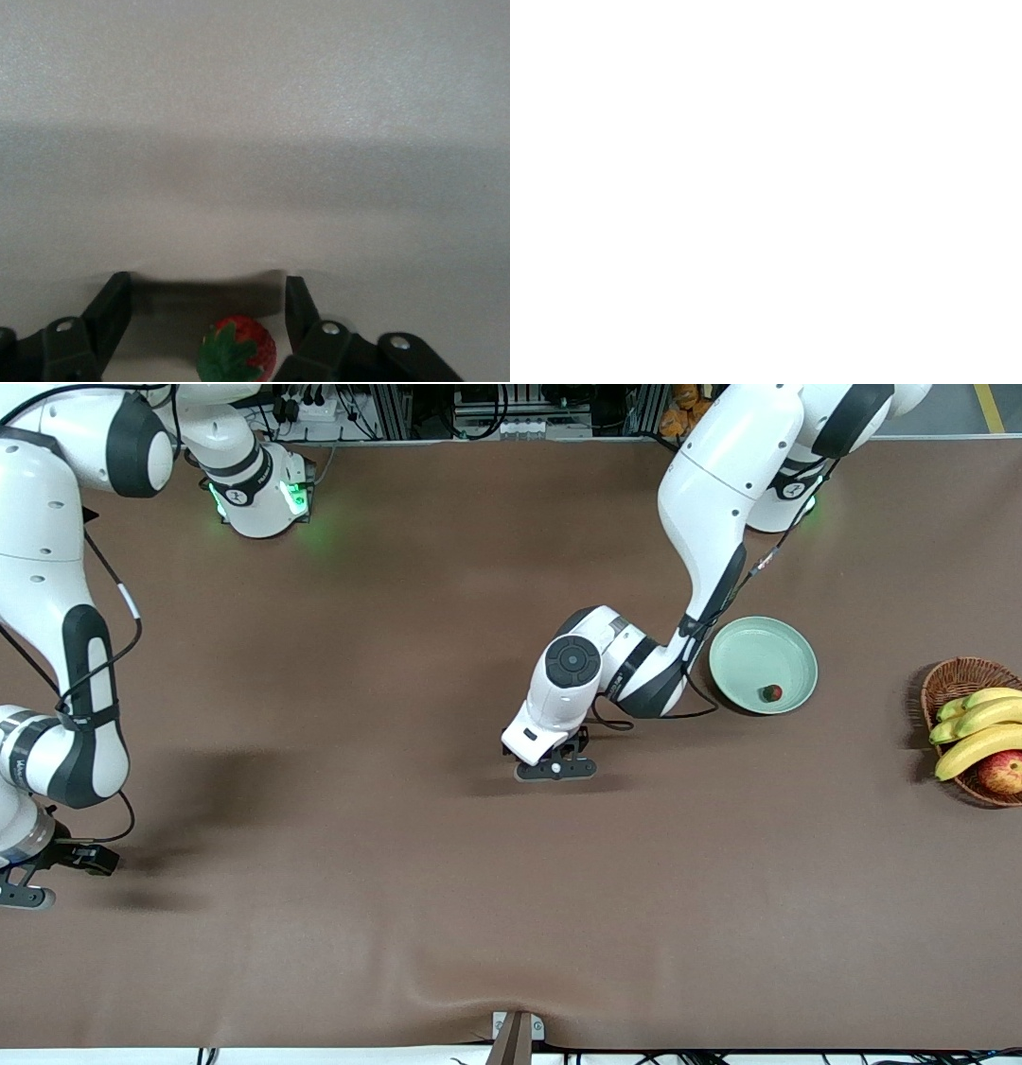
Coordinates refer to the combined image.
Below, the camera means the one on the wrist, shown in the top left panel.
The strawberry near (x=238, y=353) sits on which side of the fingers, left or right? Easy: right.
